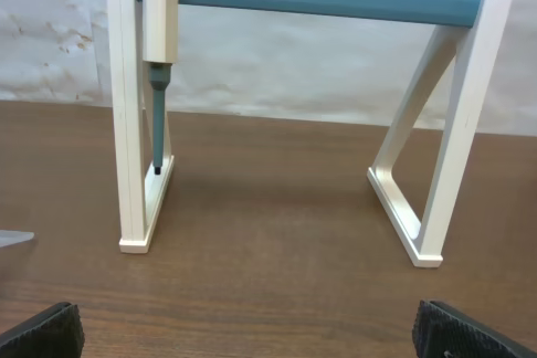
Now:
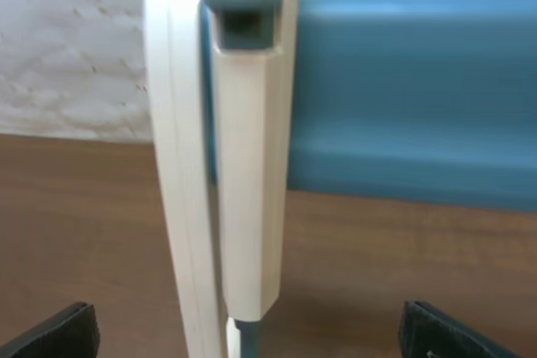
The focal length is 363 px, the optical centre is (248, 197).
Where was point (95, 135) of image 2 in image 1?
[14, 96]
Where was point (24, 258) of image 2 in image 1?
out of view
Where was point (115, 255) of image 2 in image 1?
[38, 165]
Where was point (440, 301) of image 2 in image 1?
[297, 180]
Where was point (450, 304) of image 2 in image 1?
[303, 181]
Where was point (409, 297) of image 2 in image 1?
[276, 179]
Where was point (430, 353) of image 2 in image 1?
on the gripper
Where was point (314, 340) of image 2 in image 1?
[207, 201]
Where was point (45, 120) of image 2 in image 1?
out of view
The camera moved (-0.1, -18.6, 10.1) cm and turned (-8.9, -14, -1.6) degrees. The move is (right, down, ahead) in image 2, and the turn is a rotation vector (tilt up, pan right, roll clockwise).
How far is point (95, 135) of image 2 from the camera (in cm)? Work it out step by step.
Same point in image 1: (14, 96)
Lens distortion: small
With the camera's turn undone = (14, 96) rotated by (8.9, 14, 1.6) degrees = (119, 43)
Parallax in y = 43 − 135 = -92 px
Pixels from centre = 43 − 197 = -154 px
Depth = (focal length × move down − pixels from centre × move ahead) ÷ parallax = (363 × (-18.6) − (-154) × 10.1) ÷ (-92) = (-6751.8 − (-1555.4)) ÷ (-92) = -5196.4 ÷ (-92) = 56.5 cm
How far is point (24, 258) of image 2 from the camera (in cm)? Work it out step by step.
Same point in image 1: out of view, so can't triangulate
Depth ≈ 40.5 cm
